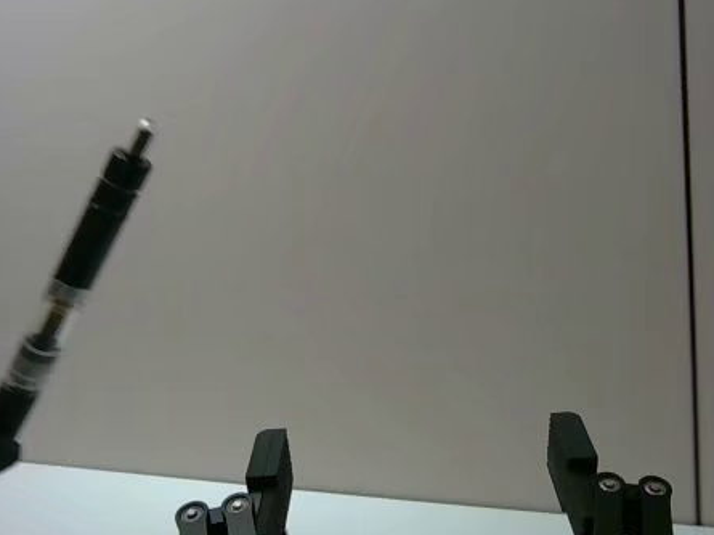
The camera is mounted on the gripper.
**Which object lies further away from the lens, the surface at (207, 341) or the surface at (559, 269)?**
surface at (207, 341)

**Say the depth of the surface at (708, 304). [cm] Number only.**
43.2

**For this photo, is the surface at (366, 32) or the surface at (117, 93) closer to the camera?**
surface at (366, 32)

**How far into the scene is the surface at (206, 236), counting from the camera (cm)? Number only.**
58.6

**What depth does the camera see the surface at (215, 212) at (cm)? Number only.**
57.2

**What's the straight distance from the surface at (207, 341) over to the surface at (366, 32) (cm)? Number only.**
33.4

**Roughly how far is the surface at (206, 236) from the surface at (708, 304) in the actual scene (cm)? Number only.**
41.9

